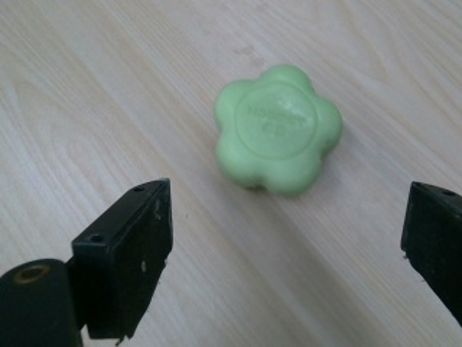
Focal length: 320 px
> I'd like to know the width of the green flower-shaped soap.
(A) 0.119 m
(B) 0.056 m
B
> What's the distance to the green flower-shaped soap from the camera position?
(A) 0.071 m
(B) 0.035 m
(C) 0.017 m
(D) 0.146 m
D
